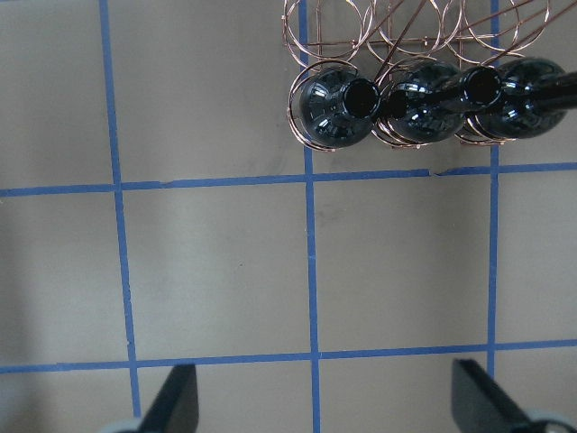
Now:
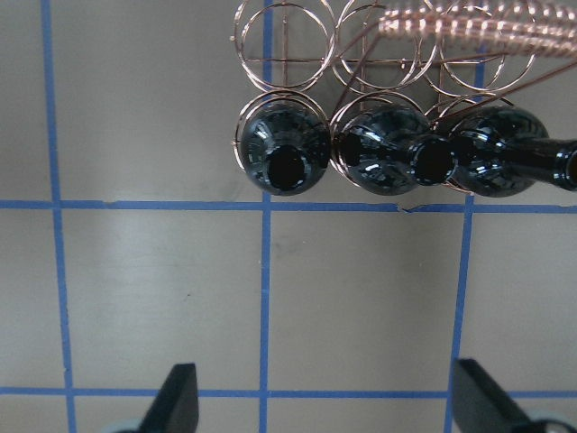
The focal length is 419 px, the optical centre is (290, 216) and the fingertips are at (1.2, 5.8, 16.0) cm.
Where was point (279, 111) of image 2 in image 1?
[330, 71]
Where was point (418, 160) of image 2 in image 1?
[469, 86]
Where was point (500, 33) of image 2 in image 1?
out of view
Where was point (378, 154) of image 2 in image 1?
[424, 102]
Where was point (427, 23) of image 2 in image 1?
out of view
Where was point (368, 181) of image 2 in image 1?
[413, 129]
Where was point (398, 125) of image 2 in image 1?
[438, 75]
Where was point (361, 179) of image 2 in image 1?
[408, 128]
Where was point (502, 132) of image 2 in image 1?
[528, 77]
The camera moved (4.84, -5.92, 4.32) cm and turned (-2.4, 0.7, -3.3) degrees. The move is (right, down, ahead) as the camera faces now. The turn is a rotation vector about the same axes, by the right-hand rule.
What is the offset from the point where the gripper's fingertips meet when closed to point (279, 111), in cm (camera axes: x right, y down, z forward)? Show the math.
Match in image 1: (330, 71)
Lens distortion: small
Without the rotation = (330, 71) rotated by (2.4, -0.7, 3.3) degrees = (334, 54)
Parallax in y = 54 - 111 = -57 px
Pixels from centre = 54 - 216 = -162 px
Depth = (focal length × move down - pixels from centre × move ahead) / parallax = (419 × (-5.92) - (-162) × 4.32) / (-57) = (-2480.48 - (-699.84)) / (-57) = -1780.64 / (-57) = 31.2 cm
Right of the camera = (x - centre x) × depth / focal length = (279 - 290) × 31.2 / 419 = -0.8 cm
Down from the camera = (y - centre y) × depth / focal length = (111 - 216) × 31.2 / 419 = -7.8 cm
Offset = (right, down, depth) - fingertips = (-0.8, -7.8, 31.2) - (1.2, 5.8, 16.0) = (-2.0, -13.6, 15.2) cm
Is that point where the fingertips would close? no
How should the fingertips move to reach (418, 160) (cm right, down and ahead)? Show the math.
Match in image 1: (469, 86)
Lens distortion: small
Without the rotation = (469, 86) rotated by (2.4, -0.7, 3.3) degrees = (473, 78)
Parallax in y = 78 - 160 = -82 px
Pixels from centre = 78 - 216 = -138 px
Depth = (focal length × move down - pixels from centre × move ahead) / parallax = (419 × (-5.92) - (-138) × 4.32) / (-82) = (-2480.48 - (-596.16)) / (-82) = -1884.32 / (-82) = 23.0 cm
Right of the camera = (x - centre x) × depth / focal length = (418 - 290) × 23.0 / 419 = 7.0 cm
Down from the camera = (y - centre y) × depth / focal length = (160 - 216) × 23.0 / 419 = -3.1 cm
Offset = (right, down, depth) - fingertips = (7.0, -3.1, 23.0) - (1.2, 5.8, 16.0) = (5.8, -8.9, 7.0) cm
Is that point where the fingertips would close? no
